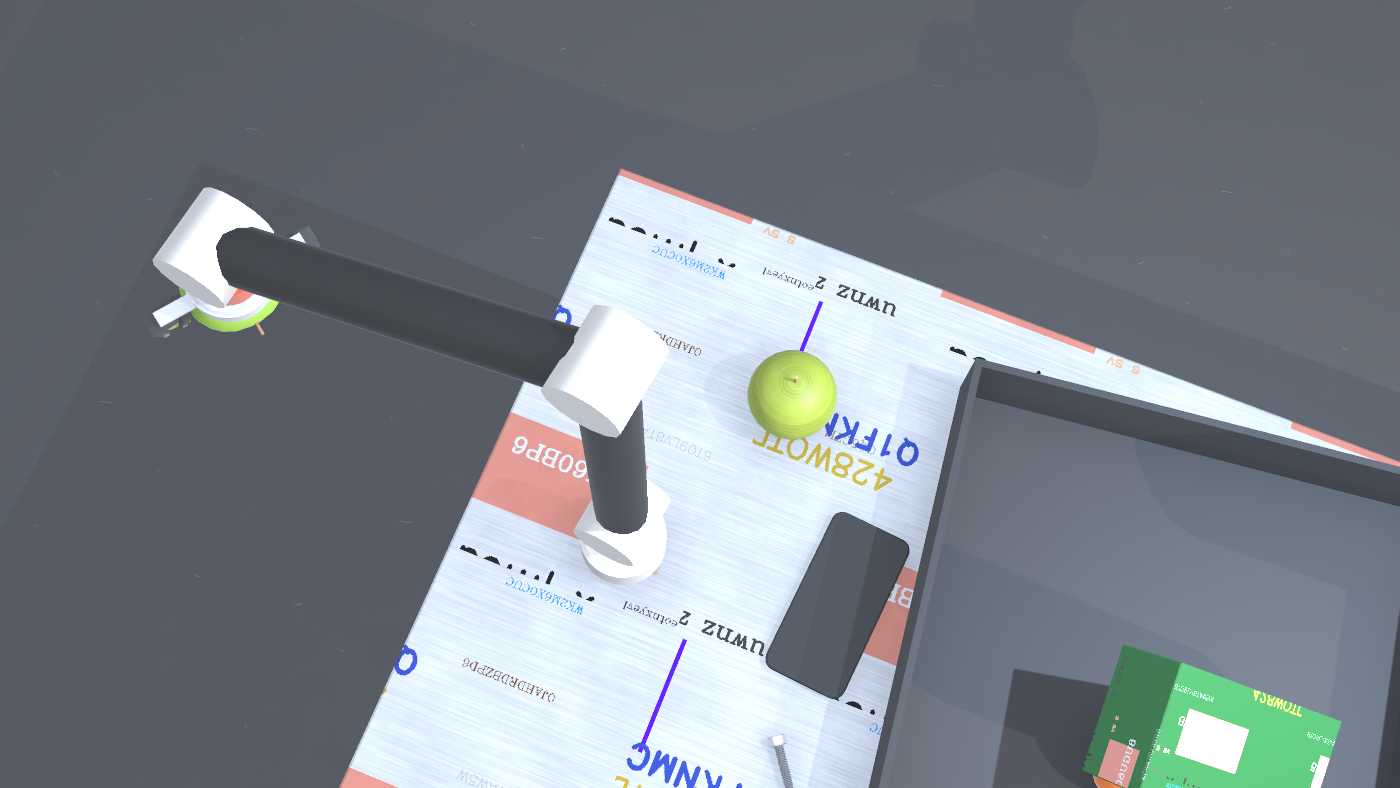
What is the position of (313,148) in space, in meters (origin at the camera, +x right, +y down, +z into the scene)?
(-0.495, -0.314, 2.237)

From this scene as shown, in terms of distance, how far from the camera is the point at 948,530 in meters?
1.42

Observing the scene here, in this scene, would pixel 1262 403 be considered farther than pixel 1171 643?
Yes

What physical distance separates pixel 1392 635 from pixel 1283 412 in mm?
799

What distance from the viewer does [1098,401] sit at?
1.39m

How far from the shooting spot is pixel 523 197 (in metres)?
2.22

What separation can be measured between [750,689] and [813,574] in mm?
104

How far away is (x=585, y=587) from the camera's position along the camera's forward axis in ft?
4.59

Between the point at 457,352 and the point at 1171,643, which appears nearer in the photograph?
the point at 457,352

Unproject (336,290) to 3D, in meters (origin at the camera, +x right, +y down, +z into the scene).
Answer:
(-0.220, -0.063, 1.055)

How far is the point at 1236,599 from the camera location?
1409 mm

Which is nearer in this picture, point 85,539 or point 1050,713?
point 1050,713

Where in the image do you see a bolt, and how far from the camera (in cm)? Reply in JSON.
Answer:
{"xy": [781, 758], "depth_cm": 135.2}

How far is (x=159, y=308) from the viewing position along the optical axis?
1266 millimetres

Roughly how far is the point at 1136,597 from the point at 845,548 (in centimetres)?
23.8

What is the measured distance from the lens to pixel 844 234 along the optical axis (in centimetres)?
222.2

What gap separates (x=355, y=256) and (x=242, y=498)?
33.5 cm

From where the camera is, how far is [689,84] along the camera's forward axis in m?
2.28
